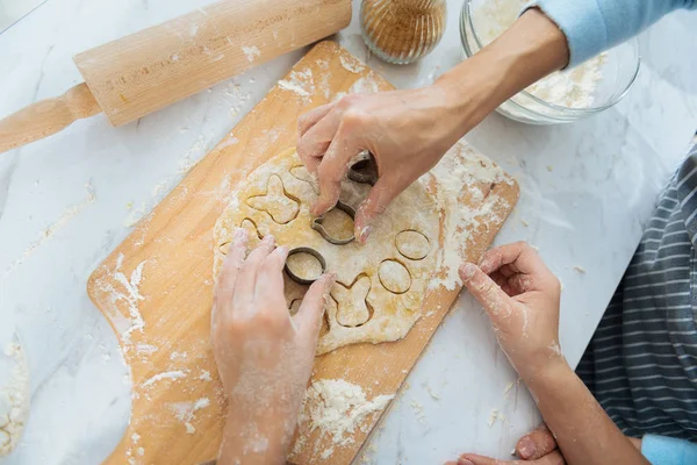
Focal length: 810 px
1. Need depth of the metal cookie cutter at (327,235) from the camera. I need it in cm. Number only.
76.6
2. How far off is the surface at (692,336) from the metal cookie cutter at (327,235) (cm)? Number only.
36.2
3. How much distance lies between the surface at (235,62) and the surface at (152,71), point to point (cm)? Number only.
8.6
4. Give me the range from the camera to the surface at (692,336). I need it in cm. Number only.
77.2
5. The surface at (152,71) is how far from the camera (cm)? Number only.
76.2
